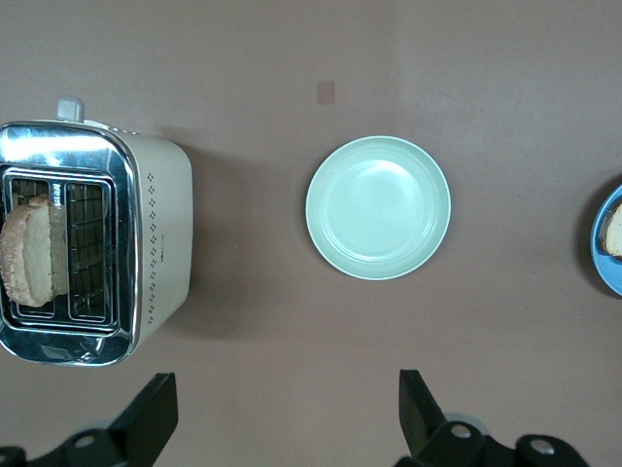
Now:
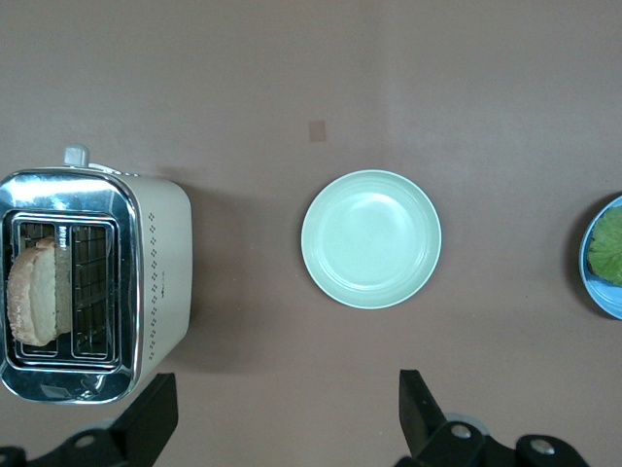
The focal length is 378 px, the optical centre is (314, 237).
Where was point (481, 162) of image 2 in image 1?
[497, 132]
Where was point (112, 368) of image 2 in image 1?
[110, 331]
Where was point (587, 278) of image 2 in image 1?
[597, 256]
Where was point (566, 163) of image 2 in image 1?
[585, 136]
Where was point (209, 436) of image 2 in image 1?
[208, 400]
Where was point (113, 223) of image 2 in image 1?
[110, 182]
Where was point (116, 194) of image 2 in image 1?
[113, 151]
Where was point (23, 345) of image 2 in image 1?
[19, 306]
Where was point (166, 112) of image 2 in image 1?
[166, 67]
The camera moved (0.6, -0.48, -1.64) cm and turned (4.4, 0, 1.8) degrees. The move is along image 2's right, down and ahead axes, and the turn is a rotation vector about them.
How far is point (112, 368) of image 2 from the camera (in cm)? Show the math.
In image 1: (110, 331)
Lens distortion: small
With the camera's turn undone = (110, 331) rotated by (-4.4, 0, -1.8) degrees = (109, 369)
Disparity in x = 109 - 112 = -3 px, too small to triangulate
Depth: about 39.5 cm
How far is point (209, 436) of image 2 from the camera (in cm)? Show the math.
In image 1: (208, 400)
Lens distortion: small
With the camera's turn undone = (208, 400) rotated by (-4.4, 0, -1.8) degrees = (210, 439)
Disparity in y = 439 - 436 = 3 px, too small to triangulate
Depth: about 59.4 cm
